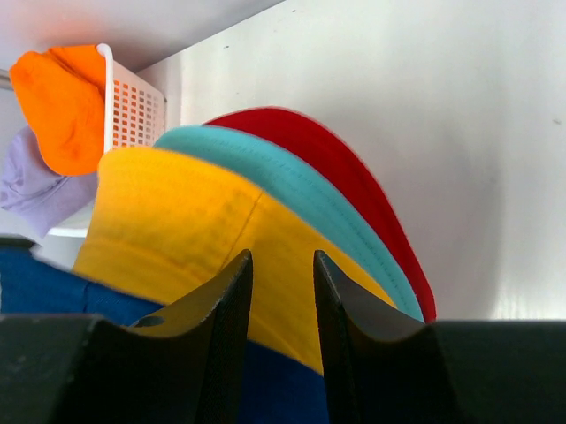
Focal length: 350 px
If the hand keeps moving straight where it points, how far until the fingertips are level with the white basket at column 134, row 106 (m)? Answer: 0.346
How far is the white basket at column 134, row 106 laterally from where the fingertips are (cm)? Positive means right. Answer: -21.5
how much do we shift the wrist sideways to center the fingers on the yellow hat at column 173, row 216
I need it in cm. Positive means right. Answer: -5.2
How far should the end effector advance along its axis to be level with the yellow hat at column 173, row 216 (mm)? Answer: 21
